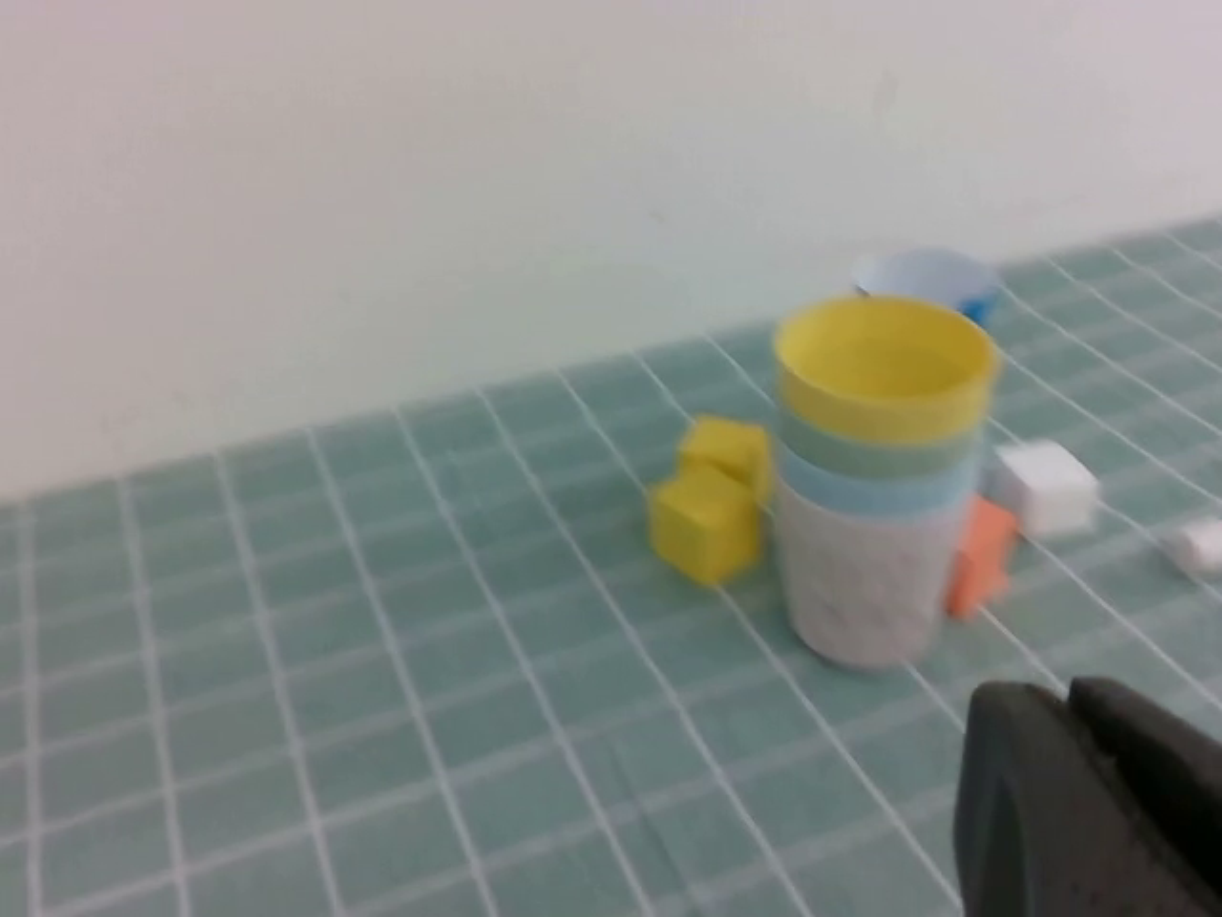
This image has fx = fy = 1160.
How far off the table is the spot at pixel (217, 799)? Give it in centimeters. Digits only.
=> 0.0
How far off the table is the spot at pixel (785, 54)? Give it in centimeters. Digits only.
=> 16.0
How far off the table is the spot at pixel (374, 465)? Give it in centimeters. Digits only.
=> 0.0
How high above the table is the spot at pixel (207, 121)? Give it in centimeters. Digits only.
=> 17.2
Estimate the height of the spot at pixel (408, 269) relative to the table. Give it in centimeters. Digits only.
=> 8.0
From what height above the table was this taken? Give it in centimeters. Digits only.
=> 34.5
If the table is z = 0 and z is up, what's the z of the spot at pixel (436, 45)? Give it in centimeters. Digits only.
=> 19.1
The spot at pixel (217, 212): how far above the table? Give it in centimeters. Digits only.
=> 12.8
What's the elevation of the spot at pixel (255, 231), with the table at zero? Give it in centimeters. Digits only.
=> 11.5
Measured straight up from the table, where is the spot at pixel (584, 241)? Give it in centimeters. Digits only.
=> 7.6
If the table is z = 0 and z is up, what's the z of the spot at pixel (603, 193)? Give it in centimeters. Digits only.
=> 10.1
